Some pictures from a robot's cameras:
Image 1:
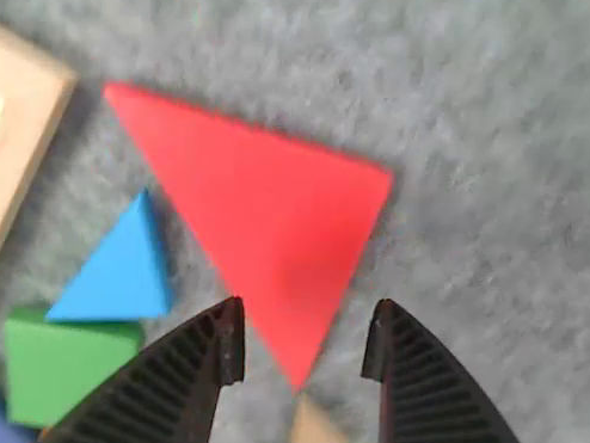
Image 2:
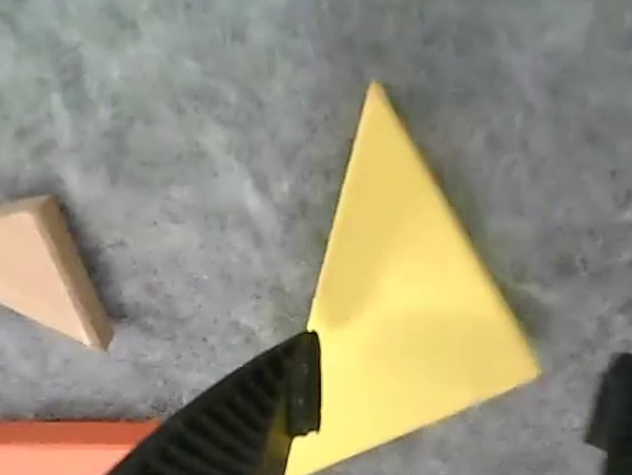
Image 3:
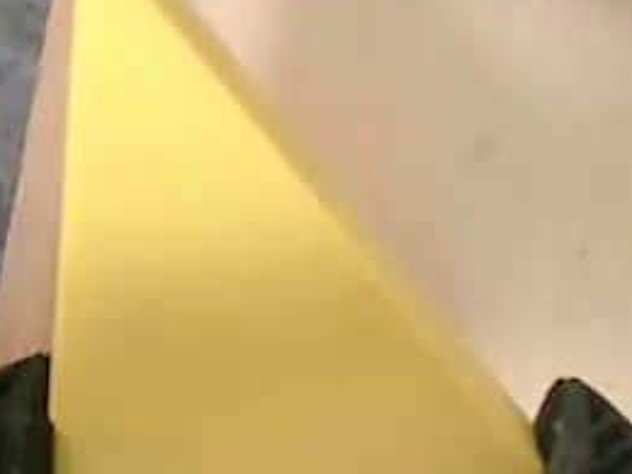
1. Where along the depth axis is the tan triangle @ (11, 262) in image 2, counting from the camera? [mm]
The tan triangle @ (11, 262) in image 2 sits 135 mm from the camera.
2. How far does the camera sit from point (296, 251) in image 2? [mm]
Point (296, 251) in image 2 appears at a camera distance of 137 mm.
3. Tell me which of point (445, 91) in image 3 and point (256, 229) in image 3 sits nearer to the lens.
Weighing point (445, 91) in image 3 against point (256, 229) in image 3 for camera distance, the nearer is point (256, 229) in image 3.
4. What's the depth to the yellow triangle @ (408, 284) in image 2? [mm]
The yellow triangle @ (408, 284) in image 2 sits 136 mm from the camera.
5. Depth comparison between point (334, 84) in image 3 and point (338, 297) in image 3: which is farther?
Comparing how far point (334, 84) in image 3 and point (338, 297) in image 3 are from the camera, the farther is point (334, 84) in image 3.
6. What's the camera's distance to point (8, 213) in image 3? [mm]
Seen from the camera, point (8, 213) in image 3 lies at a depth of 147 mm.
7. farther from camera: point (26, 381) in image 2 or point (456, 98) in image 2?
Of point (26, 381) in image 2 and point (456, 98) in image 2, the one sitting further away is point (26, 381) in image 2.
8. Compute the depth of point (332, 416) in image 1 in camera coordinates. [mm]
Point (332, 416) in image 1 is at a depth of 171 mm.
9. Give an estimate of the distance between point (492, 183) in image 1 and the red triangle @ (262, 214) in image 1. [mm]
A straight line from point (492, 183) in image 1 to the red triangle @ (262, 214) in image 1 would be 59 mm long.
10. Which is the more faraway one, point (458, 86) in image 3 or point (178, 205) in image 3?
Of point (458, 86) in image 3 and point (178, 205) in image 3, the camera is farther from point (458, 86) in image 3.
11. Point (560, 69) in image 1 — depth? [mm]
The camera is separated from point (560, 69) in image 1 by 130 mm.
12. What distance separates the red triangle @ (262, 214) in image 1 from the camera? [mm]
The image puts the red triangle @ (262, 214) in image 1 at a depth of 134 mm.
